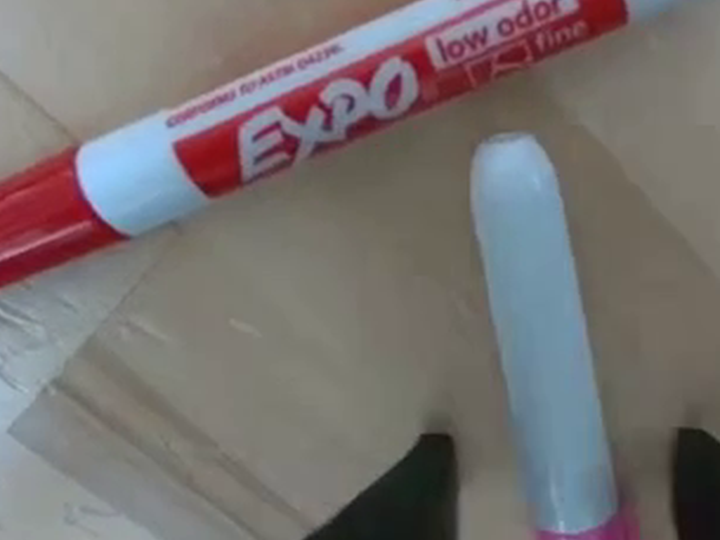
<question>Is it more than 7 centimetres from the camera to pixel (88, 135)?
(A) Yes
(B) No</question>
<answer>(A) Yes</answer>
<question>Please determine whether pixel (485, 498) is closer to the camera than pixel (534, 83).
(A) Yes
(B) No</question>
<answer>(B) No</answer>
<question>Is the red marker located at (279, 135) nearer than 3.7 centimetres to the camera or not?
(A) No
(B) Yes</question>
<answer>(A) No</answer>
